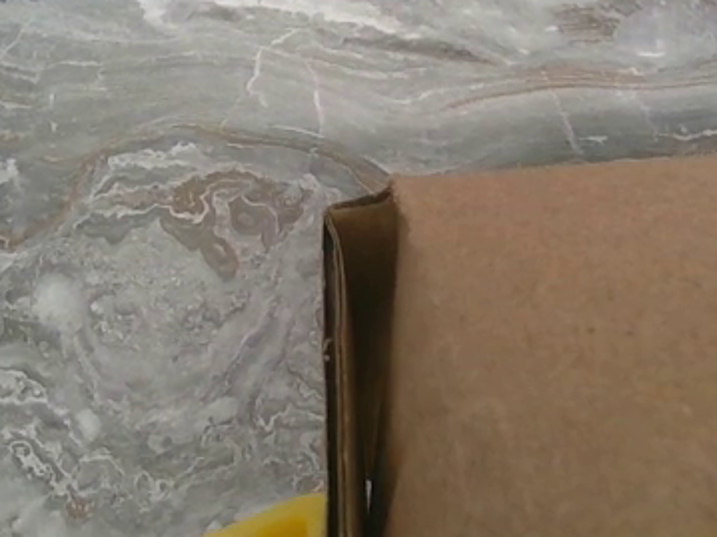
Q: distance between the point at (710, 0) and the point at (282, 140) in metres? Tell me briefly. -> distance from the point at (710, 0) to the point at (282, 140) is roughly 0.244 m
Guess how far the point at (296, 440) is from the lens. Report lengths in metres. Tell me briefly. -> The camera sees the point at (296, 440) at a depth of 0.241 m.
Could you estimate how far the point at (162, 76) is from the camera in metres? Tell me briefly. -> Looking through the camera, the point at (162, 76) is about 0.330 m away.
